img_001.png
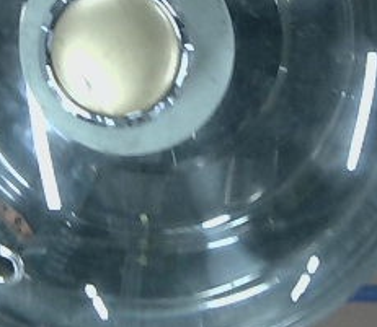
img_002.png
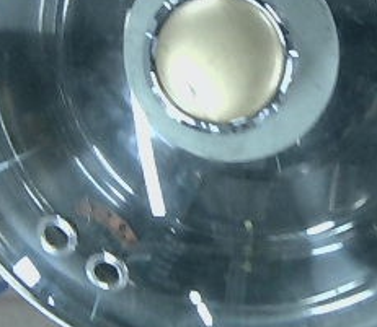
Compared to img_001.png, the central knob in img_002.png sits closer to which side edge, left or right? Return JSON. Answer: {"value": "right"}
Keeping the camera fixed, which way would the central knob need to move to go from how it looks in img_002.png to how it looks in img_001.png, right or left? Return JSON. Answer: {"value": "left"}
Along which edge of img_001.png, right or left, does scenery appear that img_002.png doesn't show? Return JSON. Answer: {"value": "right"}
